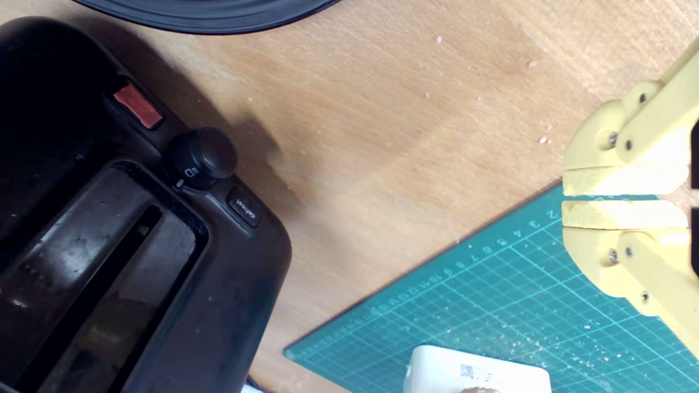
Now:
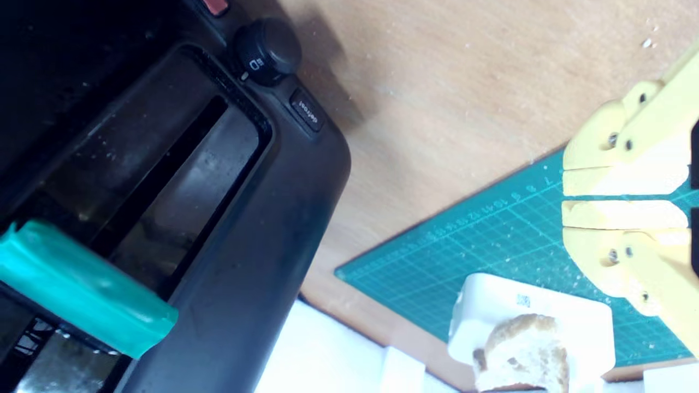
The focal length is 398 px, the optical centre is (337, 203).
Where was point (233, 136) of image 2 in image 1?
[168, 244]
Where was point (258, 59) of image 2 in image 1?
[193, 168]
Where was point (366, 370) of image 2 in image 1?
out of view
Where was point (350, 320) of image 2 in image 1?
out of view
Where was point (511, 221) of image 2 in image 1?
[447, 294]
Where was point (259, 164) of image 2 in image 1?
[196, 268]
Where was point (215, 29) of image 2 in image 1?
[149, 142]
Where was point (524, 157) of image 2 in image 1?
[451, 237]
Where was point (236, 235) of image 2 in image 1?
[171, 349]
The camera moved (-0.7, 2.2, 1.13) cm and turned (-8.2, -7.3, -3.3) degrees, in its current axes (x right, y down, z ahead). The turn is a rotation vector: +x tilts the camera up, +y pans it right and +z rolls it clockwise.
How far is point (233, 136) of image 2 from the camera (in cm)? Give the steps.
In image 1: (168, 244)
Lens distortion: small
Without the rotation = (168, 244) rotated by (8.2, 7.3, 3.3) degrees = (225, 178)
Parallax in y = 178 - 136 = 42 px
Pixels from centre = 178 - 203 = -25 px
Depth = (focal length * move down - pixels from centre * move ahead) / parallax = (398 * 2.2 - (-25) * 1.13) / 42 = (875.6 - (-28.25)) / 42 = 903.85 / 42 = 21.5 cm
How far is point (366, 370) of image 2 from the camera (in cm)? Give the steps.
In image 1: out of view, so can't triangulate
Estimated depth: about 64.6 cm
